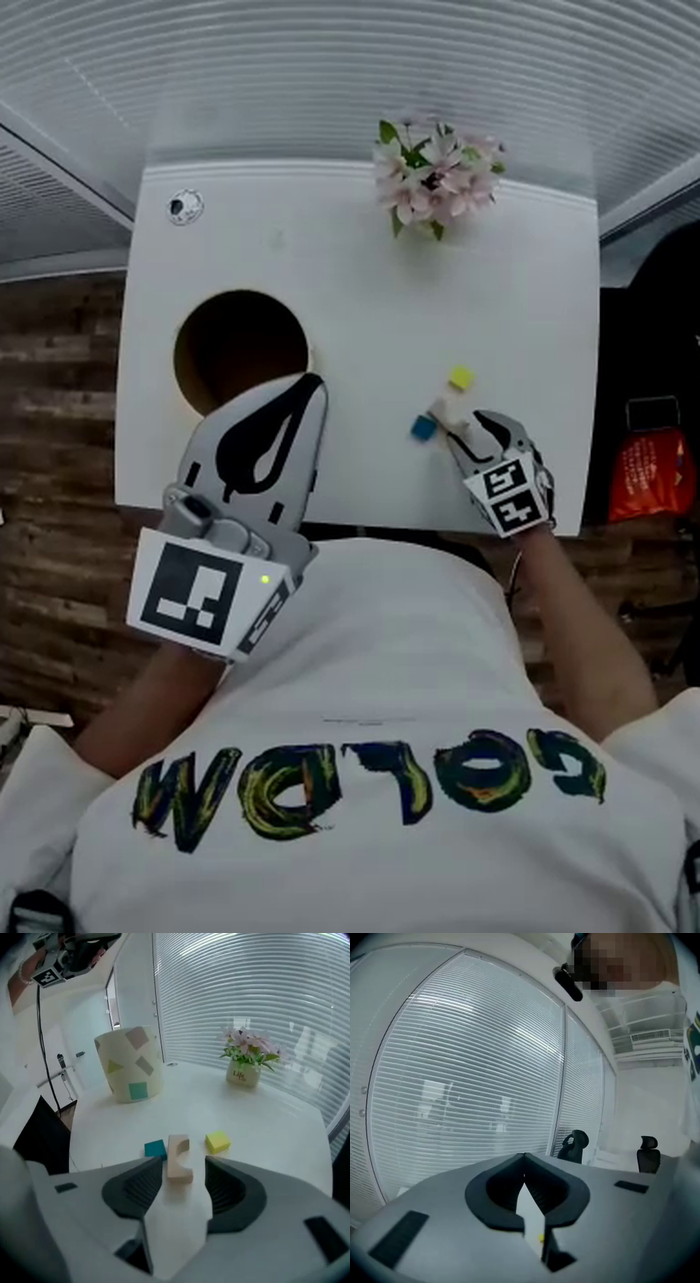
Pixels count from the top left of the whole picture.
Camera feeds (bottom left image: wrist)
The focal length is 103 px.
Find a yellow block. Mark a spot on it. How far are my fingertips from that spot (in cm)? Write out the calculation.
Where the fingertips would meet: pixel (182, 1155), depth ≈ 10.7 cm
Yellow block: pixel (217, 1142), depth ≈ 15.3 cm
Ahead = object depth − fingertip depth = 15.3 − 10.7 = 4.6 cm
Right of the fingertips ≈ 5.2 cm
Down from the fingertips ≈ 0.2 cm
Distance = √(ahead² + right² + down²) = √(4.6² + 5.2² + 0.2²) = 6.9 cm
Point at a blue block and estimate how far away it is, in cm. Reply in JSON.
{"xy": [155, 1149], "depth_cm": 14.2}
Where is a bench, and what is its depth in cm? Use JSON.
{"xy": [279, 1131], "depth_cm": 17.2}
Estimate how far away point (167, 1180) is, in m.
0.124
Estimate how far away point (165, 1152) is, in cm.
14.1
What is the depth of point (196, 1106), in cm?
25.0
